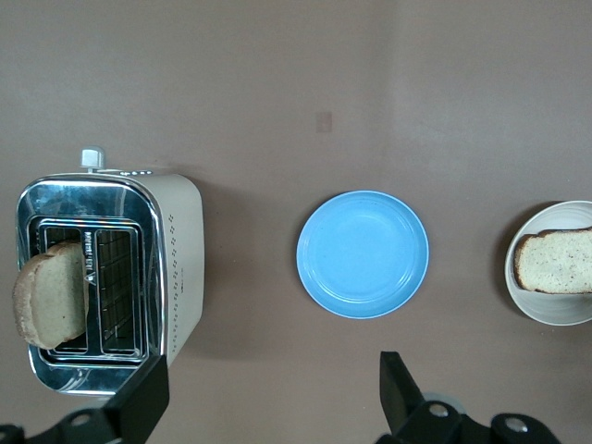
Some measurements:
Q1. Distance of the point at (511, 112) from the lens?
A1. From the lens, the point at (511, 112) is about 0.525 metres away.

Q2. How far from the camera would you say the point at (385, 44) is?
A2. Looking through the camera, the point at (385, 44) is about 0.508 metres away.

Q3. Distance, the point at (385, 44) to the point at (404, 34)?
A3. As the crow flies, the point at (385, 44) to the point at (404, 34) is 0.031 metres.

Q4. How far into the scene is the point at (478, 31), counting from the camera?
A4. The distance between the lens and the point at (478, 31) is 0.506 metres.

